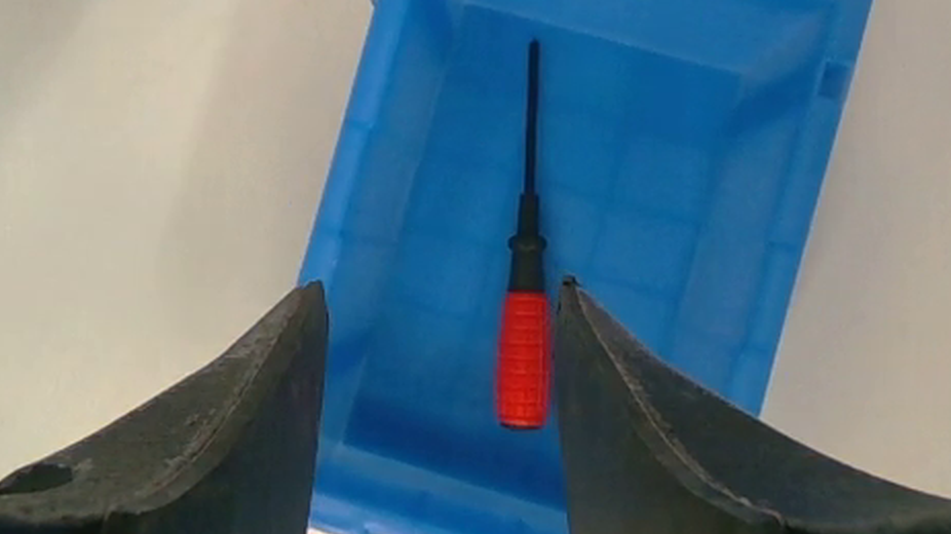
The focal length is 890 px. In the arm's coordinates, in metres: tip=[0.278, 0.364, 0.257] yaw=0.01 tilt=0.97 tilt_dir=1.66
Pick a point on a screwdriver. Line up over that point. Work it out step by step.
Screwdriver: pixel (520, 372)
Spot straight below the gripper: (508, 282)
Error right in the picture ≈ 0.006 m
Error up in the picture ≈ -0.036 m
Picture right, in the arm's axes = (cos(yaw), sin(yaw)) = (cos(0.01), sin(0.01)) = (1.000, 0.010)
Picture up, in the arm's axes = (-sin(yaw), cos(yaw)) = (-0.010, 1.000)
Move = error right · picture right + error up · picture up = 0.006 · (1.000, 0.010) + (-0.036) · (-0.010, 1.000) = (0.006, -0.036) m
Target = tip + move = (0.278, 0.364) + (0.006, -0.036) = (0.284, 0.328) m
Distance to move = √(0.006² + (-0.036)²) = 0.036 m
Lined up to begin with (within 0.02 m)? 0.036 ≥ 0.02, so no
